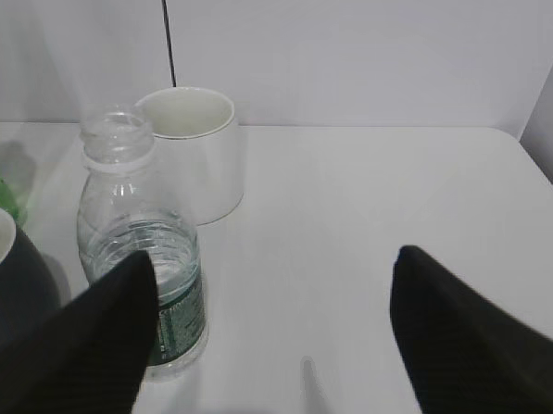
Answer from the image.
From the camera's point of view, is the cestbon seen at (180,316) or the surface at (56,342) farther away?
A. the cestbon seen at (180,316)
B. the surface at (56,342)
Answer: A.
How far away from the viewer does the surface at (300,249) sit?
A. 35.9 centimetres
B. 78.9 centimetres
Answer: A.
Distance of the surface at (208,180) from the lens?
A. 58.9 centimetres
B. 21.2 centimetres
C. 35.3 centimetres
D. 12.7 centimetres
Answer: C.
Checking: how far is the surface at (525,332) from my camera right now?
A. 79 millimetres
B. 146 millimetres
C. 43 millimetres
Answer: A.
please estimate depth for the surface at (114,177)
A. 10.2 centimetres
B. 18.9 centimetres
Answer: B.
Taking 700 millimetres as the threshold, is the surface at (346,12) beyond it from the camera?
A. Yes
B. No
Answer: B.
